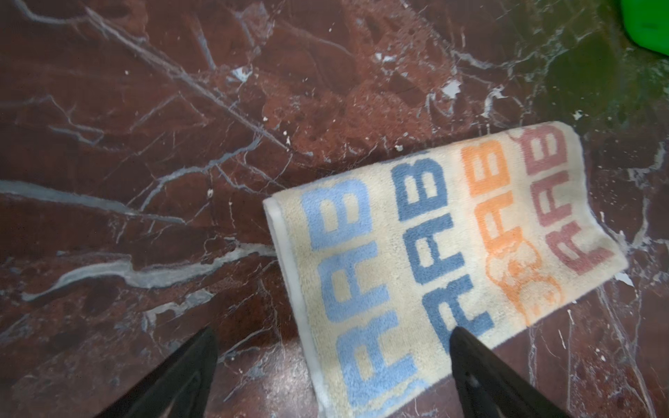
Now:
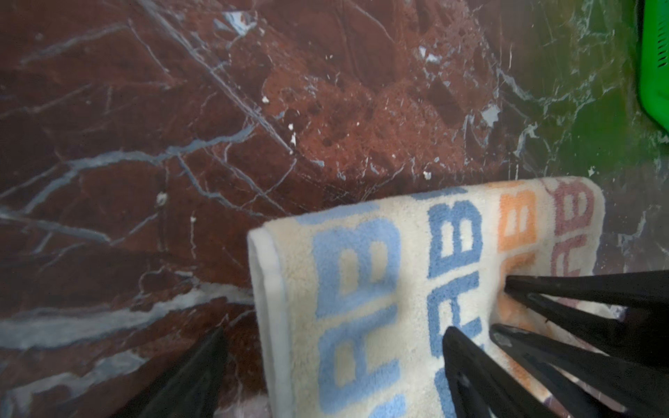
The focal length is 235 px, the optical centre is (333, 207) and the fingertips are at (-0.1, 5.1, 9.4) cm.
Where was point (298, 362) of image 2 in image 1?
[304, 279]
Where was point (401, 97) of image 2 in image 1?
[366, 93]
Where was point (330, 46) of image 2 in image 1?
[305, 72]
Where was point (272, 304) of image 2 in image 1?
[282, 238]
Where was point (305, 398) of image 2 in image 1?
[314, 307]
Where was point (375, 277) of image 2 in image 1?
[351, 219]
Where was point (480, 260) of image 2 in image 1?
[448, 204]
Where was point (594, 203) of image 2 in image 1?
[566, 141]
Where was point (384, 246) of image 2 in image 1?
[354, 196]
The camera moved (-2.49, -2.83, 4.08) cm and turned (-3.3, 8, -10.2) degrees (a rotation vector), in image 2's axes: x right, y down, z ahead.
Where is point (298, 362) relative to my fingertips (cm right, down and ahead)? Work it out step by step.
In image 1: (304, 279)
Lens distortion: small
Corrected for the turn = (304, 279) rotated by (3.3, -8, 10.2) degrees = (259, 257)
Shift in y = 257 − 362 = -105 px
Pixels from centre = 257 − 207 = 50 px
Depth = (focal length × move down − pixels from centre × move ahead) / shift = (235 × (-2.83) − 50 × 4.08) / (-105) = (-665.05 − 204) / (-105) = -869.05 / (-105) = 8.3 cm
Right of the camera ≈ -1.2 cm
Down from the camera ≈ 5.1 cm
From the fingertips = (right, down, depth) − fingertips = (-1.2, 5.1, 8.3) − (-0.1, 5.1, 9.4) = (-1.1, 0.0, -1.1) cm
Between the fingers? yes
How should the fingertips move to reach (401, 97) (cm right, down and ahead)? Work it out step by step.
In image 1: (366, 93)
Lens distortion: small
Corrected for the turn = (366, 93) rotated by (3.3, -8, 10.2) degrees = (355, 83)
Shift in x = 355 − 401 = -46 px
Pixels from centre = 355 − 333 = 22 px
Depth = (focal length × move right − pixels from centre × move ahead) / shift = (235 × (-2.49) − 22 × 4.08) / (-46) = (-585.15 − 89.76) / (-46) = -674.91 / (-46) = 14.7 cm
Right of the camera ≈ 4.2 cm
Down from the camera ≈ -6.5 cm
From the fingertips = (right, down, depth) − fingertips = (4.2, -6.5, 14.7) − (-0.1, 5.1, 9.4) = (4.3, -11.6, 5.3) cm
Between the fingers? no
